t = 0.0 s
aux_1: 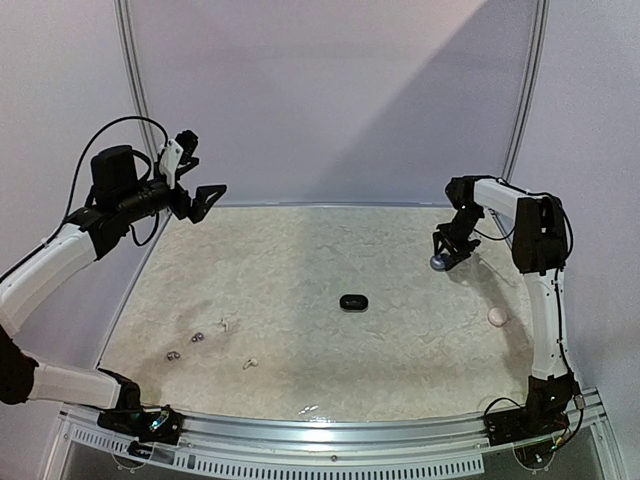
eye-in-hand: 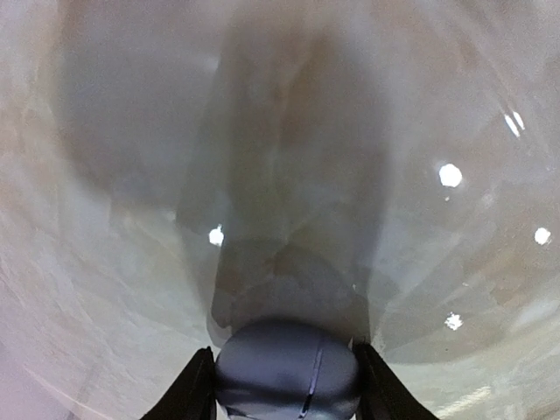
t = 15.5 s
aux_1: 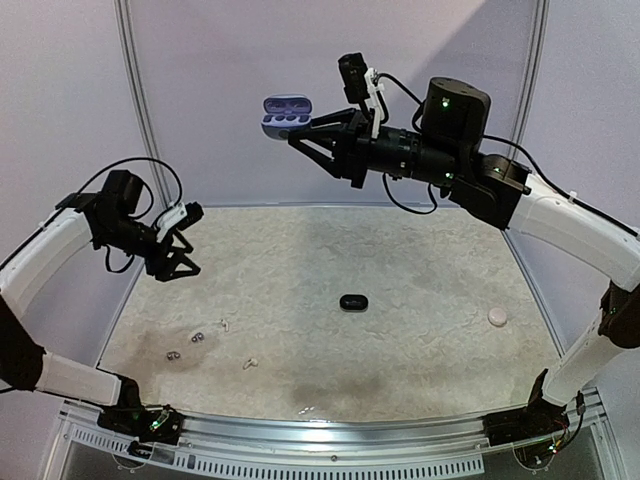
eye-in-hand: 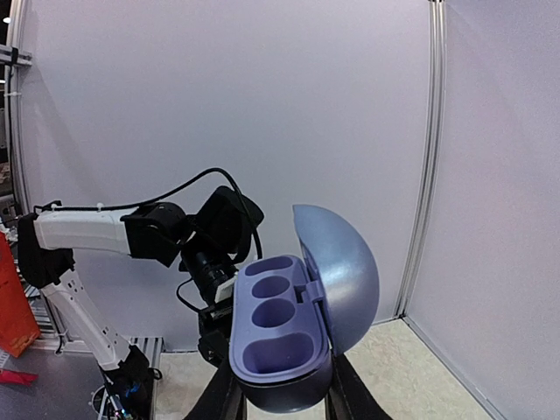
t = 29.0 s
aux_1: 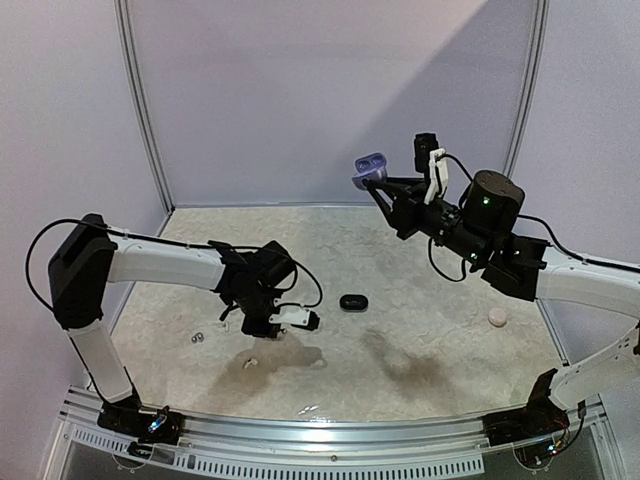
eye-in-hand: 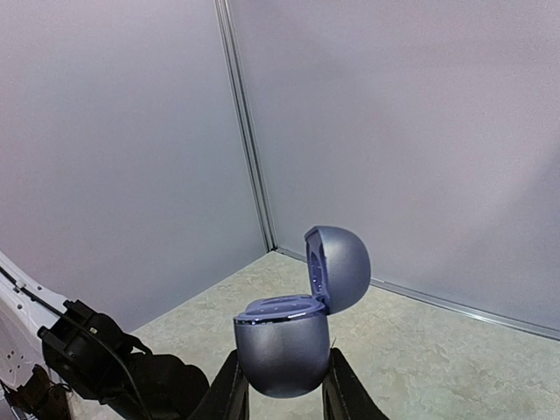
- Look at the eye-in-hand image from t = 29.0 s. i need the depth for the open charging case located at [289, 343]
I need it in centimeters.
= 7.8
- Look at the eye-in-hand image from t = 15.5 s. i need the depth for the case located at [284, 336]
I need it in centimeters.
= 7.3
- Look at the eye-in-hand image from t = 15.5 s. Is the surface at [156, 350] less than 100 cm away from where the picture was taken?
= Yep.
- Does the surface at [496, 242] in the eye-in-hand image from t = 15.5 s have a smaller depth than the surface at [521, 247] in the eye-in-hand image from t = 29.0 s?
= Nope.
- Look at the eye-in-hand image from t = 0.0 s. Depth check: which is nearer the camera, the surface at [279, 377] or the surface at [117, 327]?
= surface at [279, 377]
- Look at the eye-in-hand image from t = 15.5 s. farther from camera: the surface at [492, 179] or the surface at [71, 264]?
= surface at [492, 179]
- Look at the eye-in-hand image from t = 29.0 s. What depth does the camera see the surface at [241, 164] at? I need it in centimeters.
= 88.2
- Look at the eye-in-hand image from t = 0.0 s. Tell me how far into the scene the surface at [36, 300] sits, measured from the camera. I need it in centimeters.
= 11.7
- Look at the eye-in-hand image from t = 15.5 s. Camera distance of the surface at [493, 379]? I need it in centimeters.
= 49.5
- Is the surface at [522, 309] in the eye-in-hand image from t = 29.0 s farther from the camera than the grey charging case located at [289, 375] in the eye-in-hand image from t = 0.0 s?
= Yep.
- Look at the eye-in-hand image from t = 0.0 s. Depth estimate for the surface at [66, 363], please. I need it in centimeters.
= 17.8
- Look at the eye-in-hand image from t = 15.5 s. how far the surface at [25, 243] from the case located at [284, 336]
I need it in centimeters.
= 45.5
